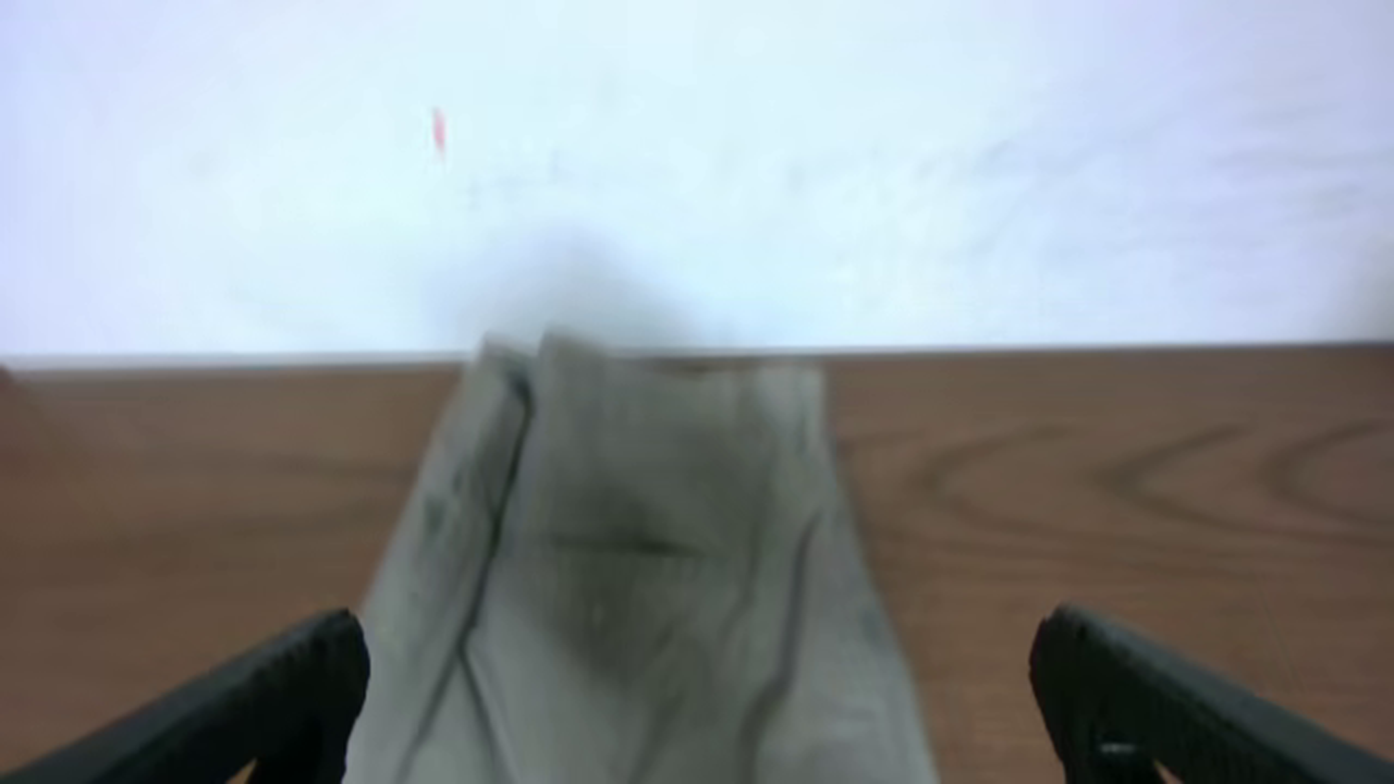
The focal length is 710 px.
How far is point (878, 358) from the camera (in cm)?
47.3
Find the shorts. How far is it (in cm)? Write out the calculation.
Position in the image: (634, 567)
Endpoints: (384, 559), (861, 559)
Size in the image = 861 − 384 = 477 px
Real size ≈ 21.8 cm
Depth = focal length × real size / size in the image = 710 × 21.8 / 477 = 32.4 cm
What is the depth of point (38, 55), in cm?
32.4
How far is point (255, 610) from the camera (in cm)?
37.2
